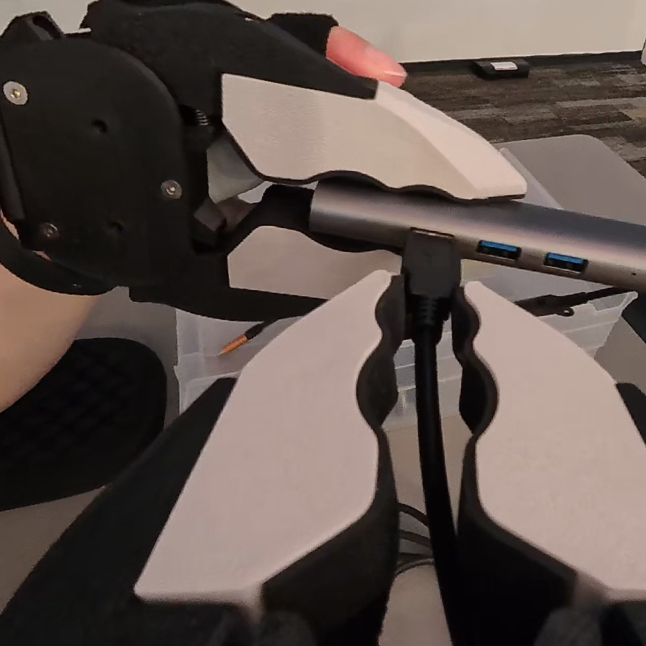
Depth reading at the black USB plug at (430, 261), in metres? Round it. -> 0.15
I need to know: is point (89, 331) nearer the camera than the grey USB hub at (497, 224) is? -> Nope
So which is further, point (88, 385) or point (166, 117)? -> point (88, 385)
From the camera's point of view, is point (402, 642) or point (210, 263) farther away? -> point (402, 642)
For this image, determine the depth of point (560, 110). I need it in metres. Round it. -> 2.55
What's the distance from my viewpoint to point (198, 47), in metres? Round it. -> 0.15
